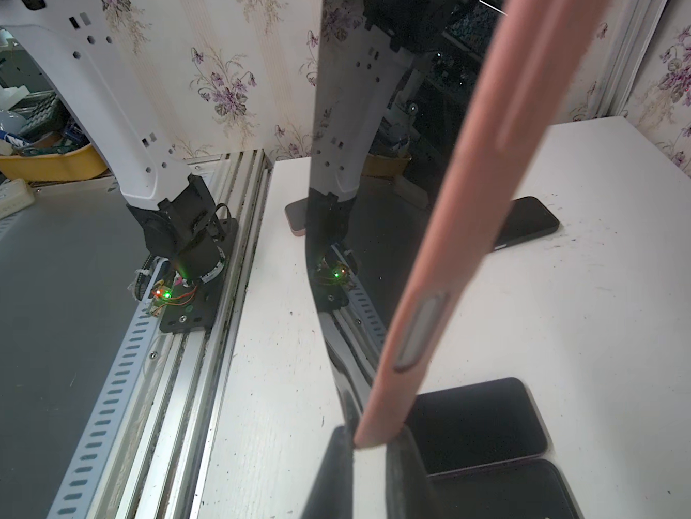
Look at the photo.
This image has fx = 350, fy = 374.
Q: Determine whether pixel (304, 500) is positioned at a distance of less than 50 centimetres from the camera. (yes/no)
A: Yes.
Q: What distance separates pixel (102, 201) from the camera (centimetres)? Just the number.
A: 70.8
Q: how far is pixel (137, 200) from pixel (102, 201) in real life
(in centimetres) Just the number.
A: 38.4
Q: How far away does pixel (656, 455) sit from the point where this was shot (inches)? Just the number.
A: 12.2
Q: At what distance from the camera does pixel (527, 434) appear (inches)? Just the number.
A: 13.1
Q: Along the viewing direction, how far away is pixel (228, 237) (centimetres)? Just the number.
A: 57.5
